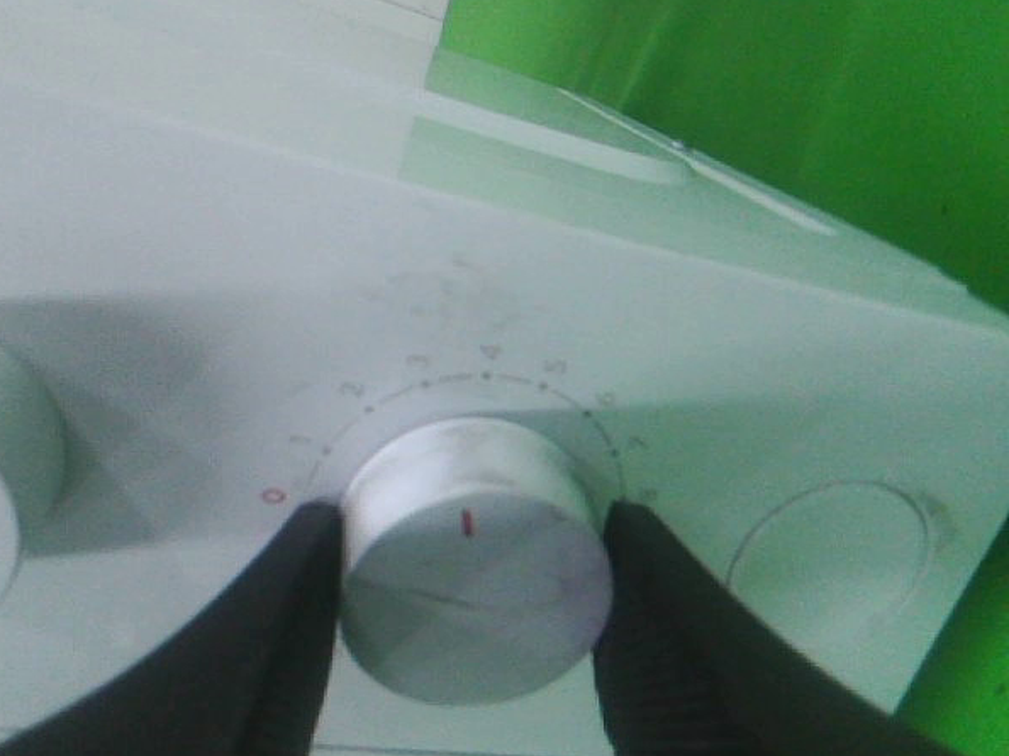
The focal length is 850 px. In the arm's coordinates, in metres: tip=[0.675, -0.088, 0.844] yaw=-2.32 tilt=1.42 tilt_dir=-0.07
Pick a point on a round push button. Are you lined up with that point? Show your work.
Round push button: pixel (840, 563)
Going straight down, the gripper lands at: (815, 599)
Offset right in the picture ≈ 0.002 m
Offset up in the picture ≈ 0.006 m
Picture right, in the arm's axes = (cos(yaw), sin(yaw)) = (cos(-2.32), sin(-2.32)) = (-0.681, -0.732)
Picture up, in the arm's axes = (-sin(yaw), cos(yaw)) = (0.732, -0.681)
Move = offset right × picture right + offset up × picture up = 0.002 × (-0.681, -0.732) + 0.006 × (0.732, -0.681) = (0.003, -0.006) m
New position = tip + move = (0.675, -0.088) + (0.003, -0.006) = (0.678, -0.094) m
Distance to move = √(0.003² + (-0.006)²) = 0.007 m
Lined up (within 0.02 m)? 0.007 < 0.02, so yes
